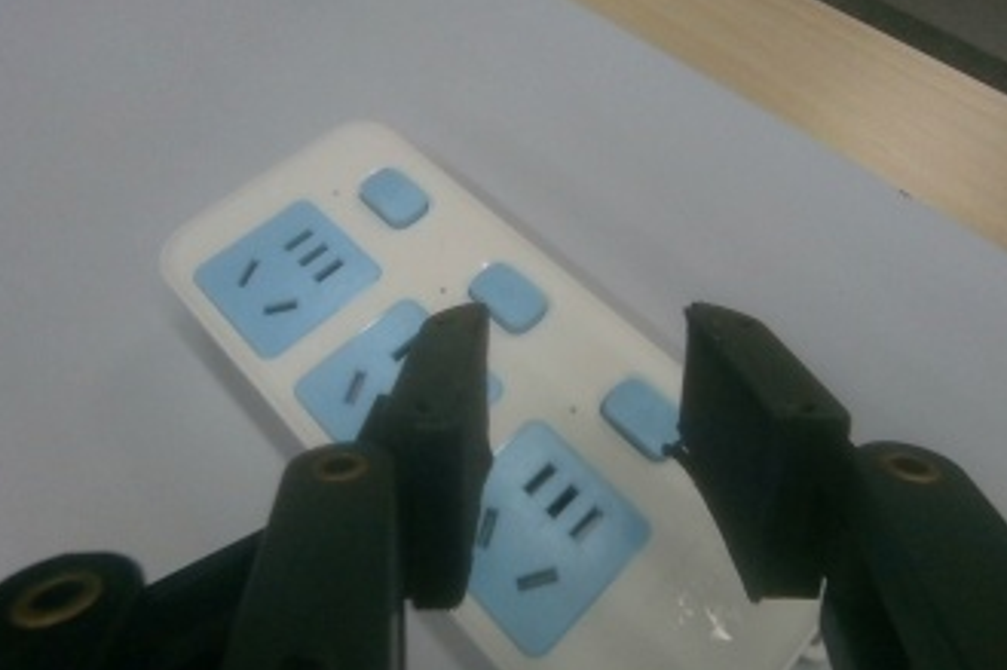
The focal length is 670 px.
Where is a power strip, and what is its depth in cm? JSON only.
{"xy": [350, 243], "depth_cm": 16.6}
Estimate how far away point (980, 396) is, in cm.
18.4
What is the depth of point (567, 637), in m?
0.125
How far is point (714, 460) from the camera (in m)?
0.089
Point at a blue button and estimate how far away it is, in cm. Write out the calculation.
Location: (503, 289)
Opposite edges: (483, 272), (535, 324)
Apparent size = √((535 - 483)² + (324 - 272)²) = 74 px
True size ≈ 1.9 cm
Depth = focal length · true size / apparent size = 670 · 1.9 / 74 = 17.2 cm
